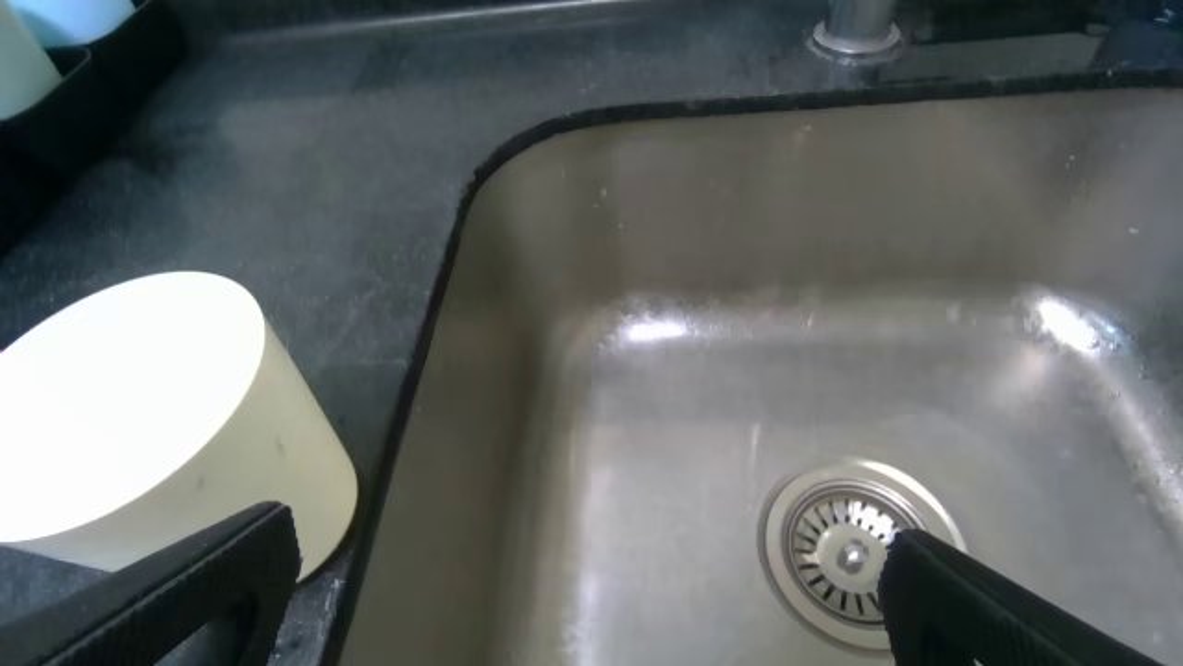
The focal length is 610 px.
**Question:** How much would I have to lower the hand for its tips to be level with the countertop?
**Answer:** 98 millimetres

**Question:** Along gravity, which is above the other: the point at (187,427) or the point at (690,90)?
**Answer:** the point at (187,427)

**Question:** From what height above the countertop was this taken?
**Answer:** 194 millimetres

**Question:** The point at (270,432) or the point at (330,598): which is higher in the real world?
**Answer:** the point at (270,432)

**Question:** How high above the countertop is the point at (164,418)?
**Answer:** 83 millimetres

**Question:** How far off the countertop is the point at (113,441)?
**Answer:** 83 millimetres

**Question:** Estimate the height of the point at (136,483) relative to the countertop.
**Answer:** 84 millimetres

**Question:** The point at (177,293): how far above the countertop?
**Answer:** 84 millimetres

